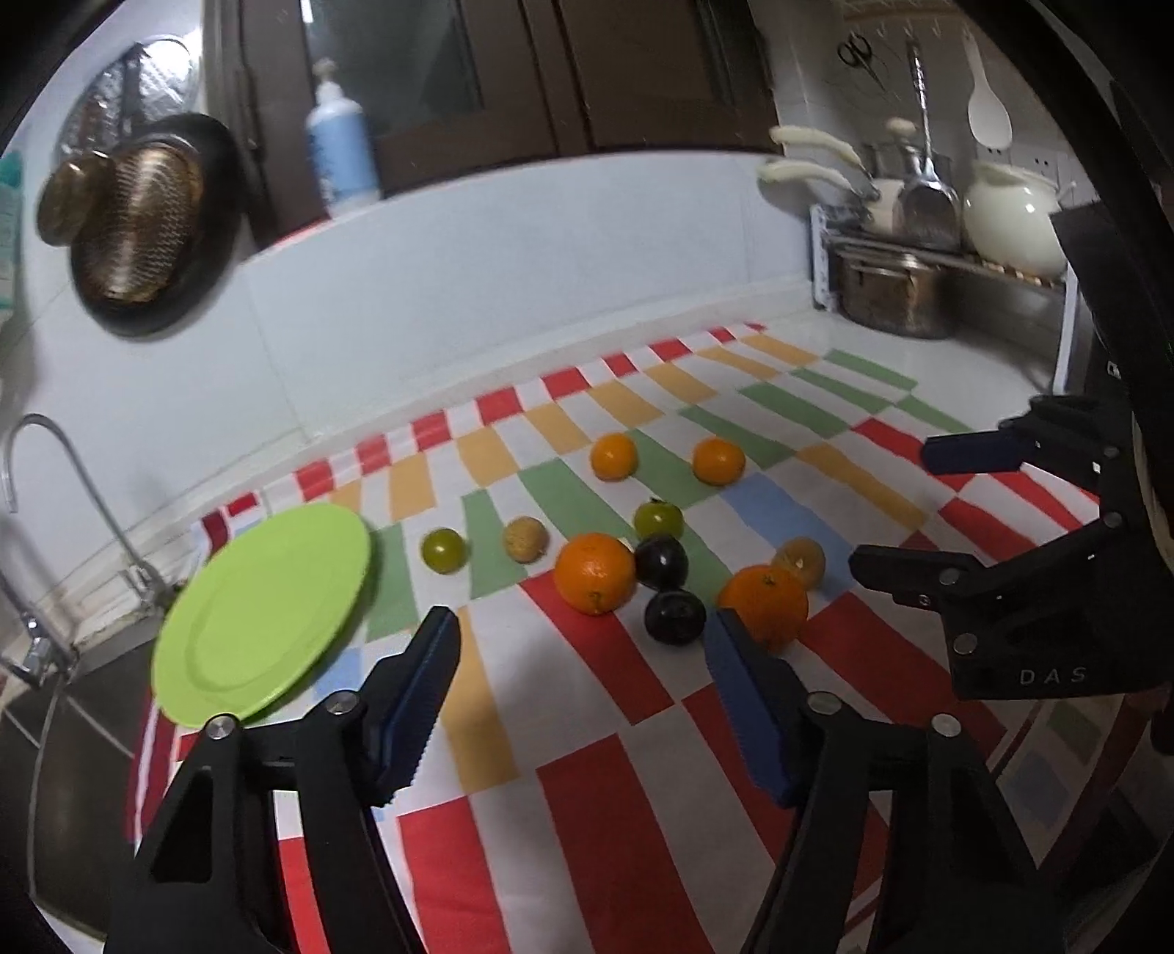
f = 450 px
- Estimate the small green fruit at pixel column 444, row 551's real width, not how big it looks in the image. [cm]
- Around 3.0 cm.
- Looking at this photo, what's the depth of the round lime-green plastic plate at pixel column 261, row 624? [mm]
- Around 252 mm.
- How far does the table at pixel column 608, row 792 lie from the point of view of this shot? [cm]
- Around 15.0 cm.
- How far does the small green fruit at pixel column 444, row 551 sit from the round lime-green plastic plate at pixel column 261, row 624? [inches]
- Around 6.1 in.
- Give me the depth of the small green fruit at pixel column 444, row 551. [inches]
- Around 10.4 in.
